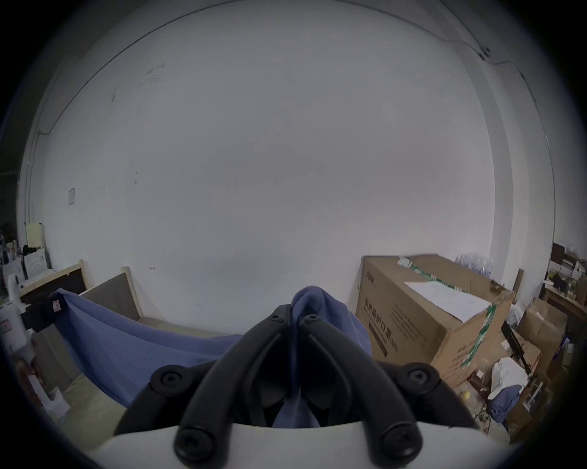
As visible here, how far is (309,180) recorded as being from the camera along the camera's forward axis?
79.7 cm

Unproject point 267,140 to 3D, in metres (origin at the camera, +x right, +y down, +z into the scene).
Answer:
(-0.125, -0.456, 0.754)

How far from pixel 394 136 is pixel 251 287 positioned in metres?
1.143

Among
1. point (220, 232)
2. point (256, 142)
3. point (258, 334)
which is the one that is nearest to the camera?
point (258, 334)

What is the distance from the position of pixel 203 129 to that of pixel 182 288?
0.907 meters

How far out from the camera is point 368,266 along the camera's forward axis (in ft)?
2.624

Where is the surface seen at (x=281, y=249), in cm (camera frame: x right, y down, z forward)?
(-5.7, 7.1, 85.1)

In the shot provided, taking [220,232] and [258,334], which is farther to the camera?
[220,232]

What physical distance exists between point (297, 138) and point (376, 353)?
105.6 cm

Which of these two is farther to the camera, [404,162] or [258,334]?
[404,162]

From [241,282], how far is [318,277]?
1.344ft

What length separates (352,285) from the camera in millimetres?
899

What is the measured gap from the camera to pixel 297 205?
0.816 m

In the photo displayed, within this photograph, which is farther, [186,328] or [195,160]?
[186,328]

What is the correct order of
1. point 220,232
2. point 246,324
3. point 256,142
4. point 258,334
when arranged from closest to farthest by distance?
point 258,334, point 256,142, point 220,232, point 246,324

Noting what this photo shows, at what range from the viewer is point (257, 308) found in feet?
2.971

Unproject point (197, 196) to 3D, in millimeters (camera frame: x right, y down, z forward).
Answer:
(-488, -198, 791)

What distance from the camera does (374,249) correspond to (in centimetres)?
86.7

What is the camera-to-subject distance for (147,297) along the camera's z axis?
2.903 ft

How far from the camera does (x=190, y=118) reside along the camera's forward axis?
70.8 cm

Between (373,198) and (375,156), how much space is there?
0.224 m

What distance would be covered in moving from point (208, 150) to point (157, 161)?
13.66 inches

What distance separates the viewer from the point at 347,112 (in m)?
0.732
